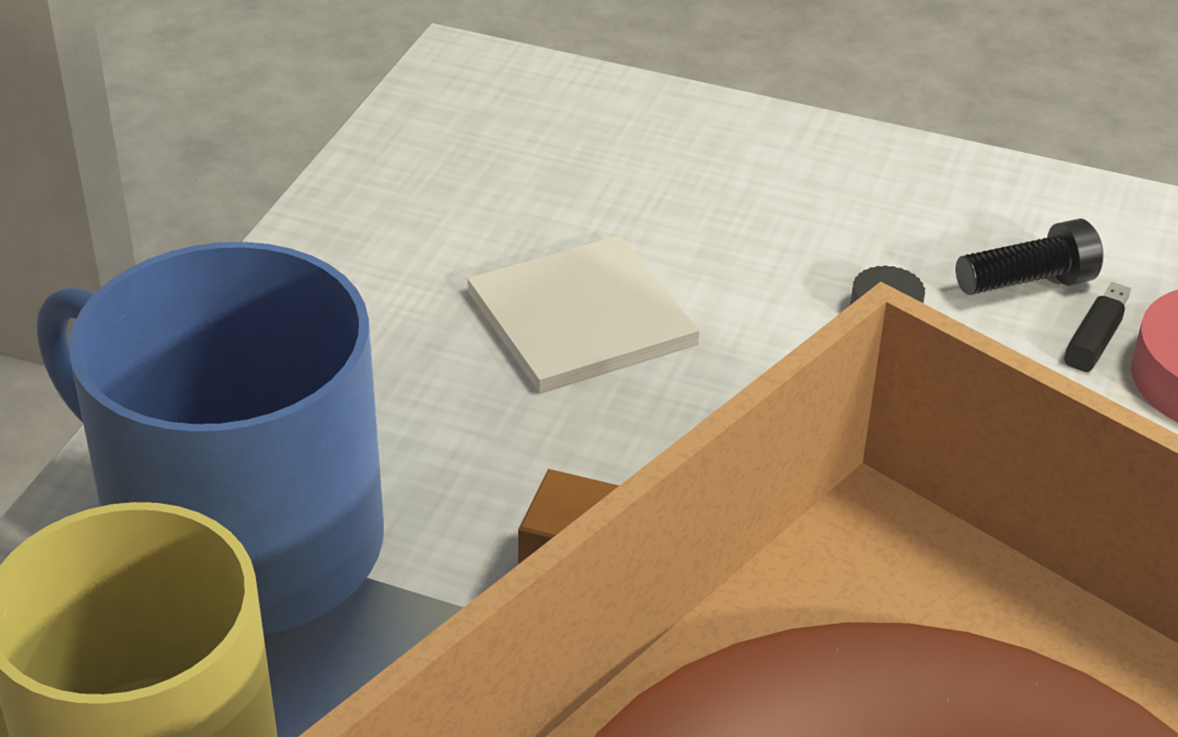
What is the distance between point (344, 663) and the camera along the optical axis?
614 millimetres

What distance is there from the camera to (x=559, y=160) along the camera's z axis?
827mm

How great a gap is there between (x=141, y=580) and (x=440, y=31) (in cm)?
39.9

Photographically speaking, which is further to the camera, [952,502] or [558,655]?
[952,502]

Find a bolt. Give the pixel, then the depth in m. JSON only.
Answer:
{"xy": [1035, 260], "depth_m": 0.751}

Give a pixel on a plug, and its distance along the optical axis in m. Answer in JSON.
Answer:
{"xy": [1097, 328], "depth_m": 0.730}

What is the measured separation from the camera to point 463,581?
0.643 m

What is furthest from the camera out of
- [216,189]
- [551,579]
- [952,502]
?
[216,189]

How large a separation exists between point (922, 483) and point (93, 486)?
28.4 centimetres

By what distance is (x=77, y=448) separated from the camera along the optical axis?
2.259 ft

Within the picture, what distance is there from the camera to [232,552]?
54.7cm

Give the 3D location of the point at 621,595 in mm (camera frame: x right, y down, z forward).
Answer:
(10, 68, 587)

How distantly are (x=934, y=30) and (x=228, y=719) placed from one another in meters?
1.970

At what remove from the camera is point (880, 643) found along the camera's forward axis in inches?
23.75

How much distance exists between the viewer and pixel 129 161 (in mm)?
2131

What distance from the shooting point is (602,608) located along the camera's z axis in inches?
22.89

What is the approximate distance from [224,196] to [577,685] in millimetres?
1566

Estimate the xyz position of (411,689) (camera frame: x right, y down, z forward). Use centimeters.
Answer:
(-4.7, 8.5, 51.7)

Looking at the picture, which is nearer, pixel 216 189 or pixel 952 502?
pixel 952 502
